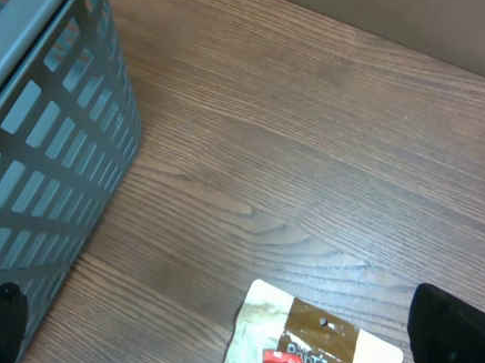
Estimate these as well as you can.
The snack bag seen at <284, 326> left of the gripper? No
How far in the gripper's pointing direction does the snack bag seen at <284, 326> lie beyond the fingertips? 0.179 meters
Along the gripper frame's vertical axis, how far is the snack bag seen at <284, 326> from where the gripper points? 0.212 meters down
